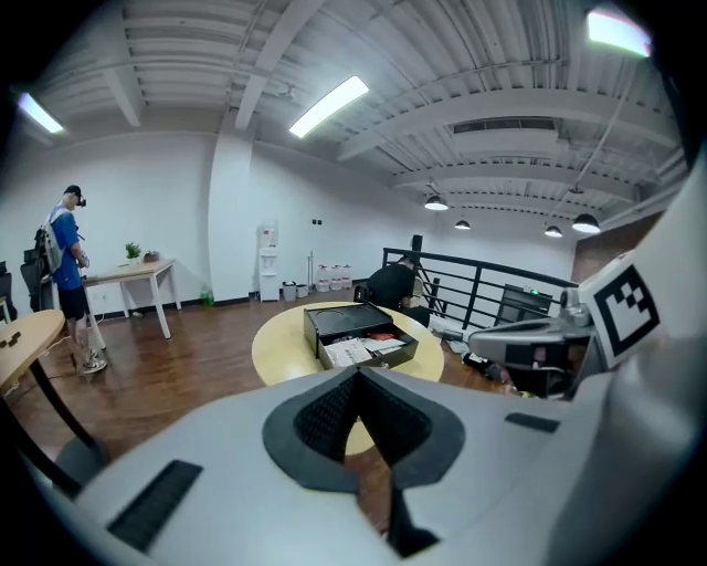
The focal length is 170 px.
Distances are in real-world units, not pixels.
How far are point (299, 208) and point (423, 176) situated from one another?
9.255 feet

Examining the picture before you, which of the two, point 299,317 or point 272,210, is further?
point 272,210

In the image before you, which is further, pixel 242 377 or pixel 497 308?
pixel 497 308

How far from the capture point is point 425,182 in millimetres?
3278

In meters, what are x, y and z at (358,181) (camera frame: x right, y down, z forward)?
(0.051, -2.302, 3.370)

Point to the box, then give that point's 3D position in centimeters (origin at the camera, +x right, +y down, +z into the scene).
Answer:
[344,318], at (-3.5, 9.9, 48.1)

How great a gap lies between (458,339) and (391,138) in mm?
2888

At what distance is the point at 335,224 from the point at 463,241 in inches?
175.98

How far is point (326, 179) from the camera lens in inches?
114.14

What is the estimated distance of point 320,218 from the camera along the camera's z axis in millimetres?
3051

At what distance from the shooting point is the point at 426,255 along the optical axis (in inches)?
84.13

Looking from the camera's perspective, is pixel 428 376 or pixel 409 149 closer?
pixel 428 376

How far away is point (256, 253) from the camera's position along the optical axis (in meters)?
2.444

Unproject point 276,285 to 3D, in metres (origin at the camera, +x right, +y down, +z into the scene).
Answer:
(-1.274, 0.012, 2.528)

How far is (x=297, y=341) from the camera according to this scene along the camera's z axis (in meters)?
0.471

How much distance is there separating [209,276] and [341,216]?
2.663 metres

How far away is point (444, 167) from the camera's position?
2913mm

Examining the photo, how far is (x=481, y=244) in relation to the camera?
15.366 ft
